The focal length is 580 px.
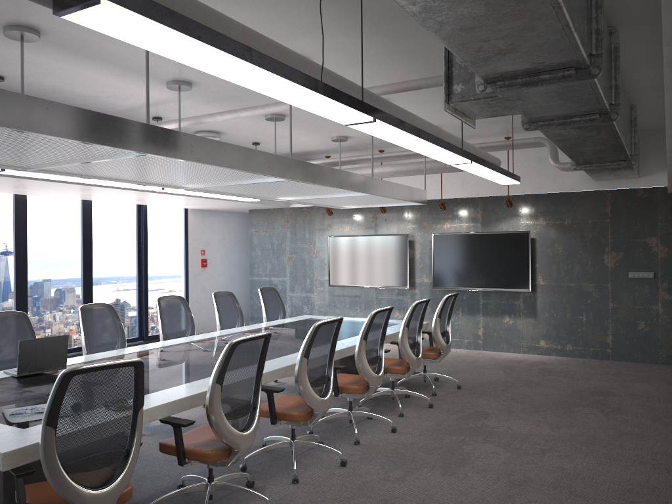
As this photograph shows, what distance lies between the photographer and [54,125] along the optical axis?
3154 mm

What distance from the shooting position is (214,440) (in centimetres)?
375

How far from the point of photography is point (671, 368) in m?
8.03

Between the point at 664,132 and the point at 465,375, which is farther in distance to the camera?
the point at 664,132

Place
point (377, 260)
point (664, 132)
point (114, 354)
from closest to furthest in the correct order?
point (114, 354) → point (664, 132) → point (377, 260)

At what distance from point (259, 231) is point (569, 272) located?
597 cm

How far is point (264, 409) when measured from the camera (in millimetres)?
4434

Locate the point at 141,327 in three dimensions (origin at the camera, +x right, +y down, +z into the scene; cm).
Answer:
(-359, 138, 1072)

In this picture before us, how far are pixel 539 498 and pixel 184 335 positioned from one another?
4.30m

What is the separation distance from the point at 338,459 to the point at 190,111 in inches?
174

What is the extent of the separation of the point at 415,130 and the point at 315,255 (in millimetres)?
7183

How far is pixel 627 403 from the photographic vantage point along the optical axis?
624 cm

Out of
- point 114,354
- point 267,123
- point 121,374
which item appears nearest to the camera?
point 121,374

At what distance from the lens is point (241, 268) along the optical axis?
13.1 metres

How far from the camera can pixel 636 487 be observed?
4.03m

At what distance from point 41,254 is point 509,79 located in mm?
7997

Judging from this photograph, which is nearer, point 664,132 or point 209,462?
point 209,462

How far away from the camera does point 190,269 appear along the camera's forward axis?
11721 millimetres

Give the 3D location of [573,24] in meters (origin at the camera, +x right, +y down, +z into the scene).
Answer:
(1.10, -1.05, 2.68)

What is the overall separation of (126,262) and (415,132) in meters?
7.74

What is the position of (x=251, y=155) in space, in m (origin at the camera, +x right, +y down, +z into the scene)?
(-0.67, -0.77, 4.64)

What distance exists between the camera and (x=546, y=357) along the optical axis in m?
8.96

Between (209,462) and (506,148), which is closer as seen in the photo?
(209,462)
